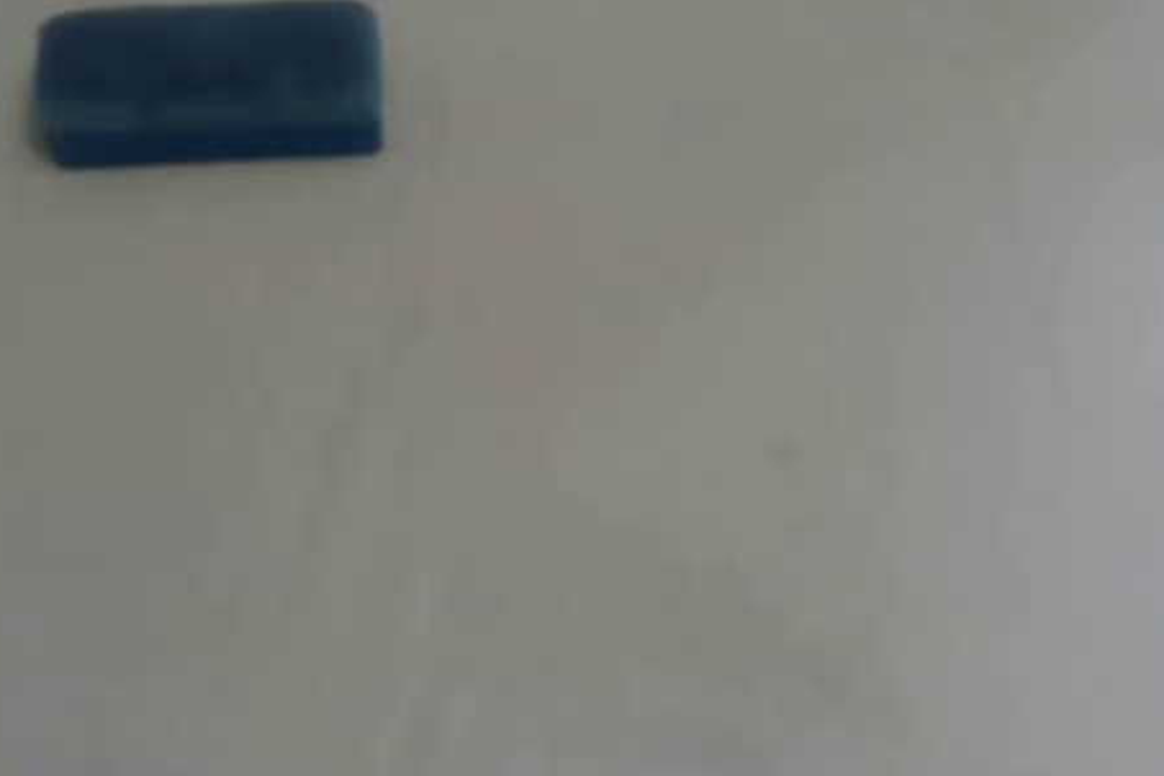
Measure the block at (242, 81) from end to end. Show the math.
Real size ~ 11.0 cm
Edges: (32, 91), (382, 76)
Size in the image = sqrt((382 - 32)**2 + (91 - 76)**2) = 350 px
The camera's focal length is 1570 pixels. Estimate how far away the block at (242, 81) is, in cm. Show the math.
Distance = focal length * real size / size in the image = 1570 * 11.0 / 350 = 49.3 cm
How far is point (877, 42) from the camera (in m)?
0.577
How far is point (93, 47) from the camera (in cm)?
51.4
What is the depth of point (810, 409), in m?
0.477
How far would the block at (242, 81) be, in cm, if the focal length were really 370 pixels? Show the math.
Distance = focal length * real size / size in the image = 370 * 11.0 / 350 = 11.6 cm
